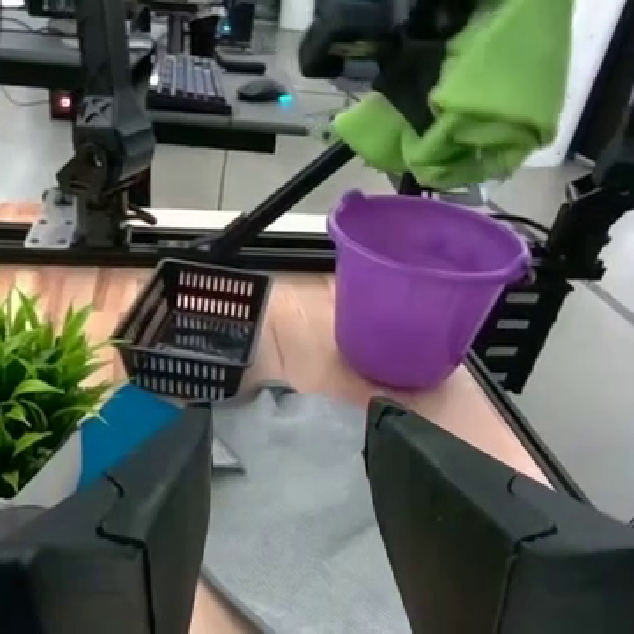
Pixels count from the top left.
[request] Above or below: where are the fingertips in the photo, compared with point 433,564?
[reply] Above
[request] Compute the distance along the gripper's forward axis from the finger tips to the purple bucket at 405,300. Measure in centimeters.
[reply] About 31.4 centimeters
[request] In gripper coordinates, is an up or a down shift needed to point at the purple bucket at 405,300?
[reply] Down
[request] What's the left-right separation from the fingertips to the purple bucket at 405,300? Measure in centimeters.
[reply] 11.3 centimeters to the right
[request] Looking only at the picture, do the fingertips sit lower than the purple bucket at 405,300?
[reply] Yes
